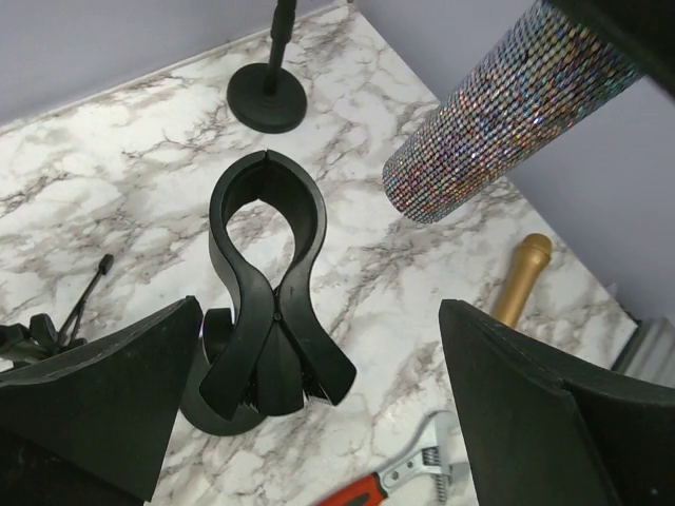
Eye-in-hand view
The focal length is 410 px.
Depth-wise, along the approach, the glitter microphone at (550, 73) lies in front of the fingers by 3.9 centimetres.
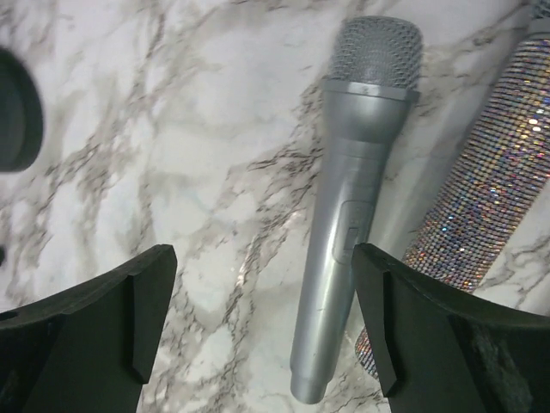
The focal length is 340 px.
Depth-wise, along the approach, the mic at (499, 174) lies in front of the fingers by 2.6 centimetres.
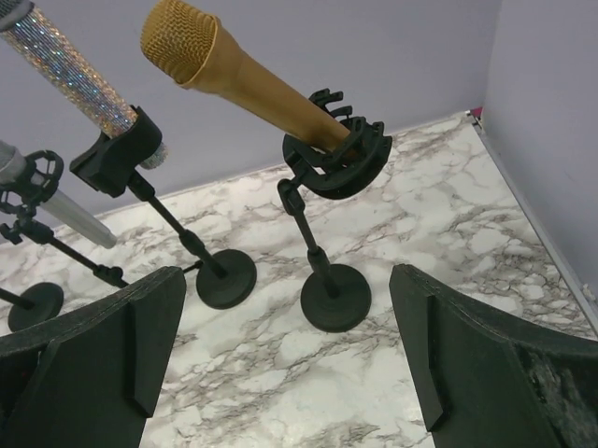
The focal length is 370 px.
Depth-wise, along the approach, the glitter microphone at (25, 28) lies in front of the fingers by 22.8 centimetres.
